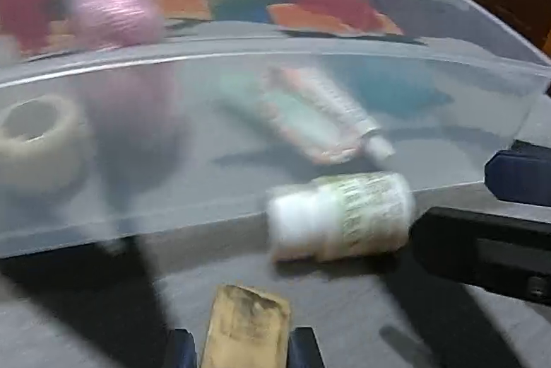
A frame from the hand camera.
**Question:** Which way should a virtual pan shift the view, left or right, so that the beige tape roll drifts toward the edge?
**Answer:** Right

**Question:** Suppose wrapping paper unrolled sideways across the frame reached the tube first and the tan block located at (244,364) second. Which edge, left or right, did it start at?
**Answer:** Right

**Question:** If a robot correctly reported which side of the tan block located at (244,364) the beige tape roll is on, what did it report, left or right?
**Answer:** Left

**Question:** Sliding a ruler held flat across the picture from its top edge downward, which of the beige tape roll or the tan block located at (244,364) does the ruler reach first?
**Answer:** The beige tape roll

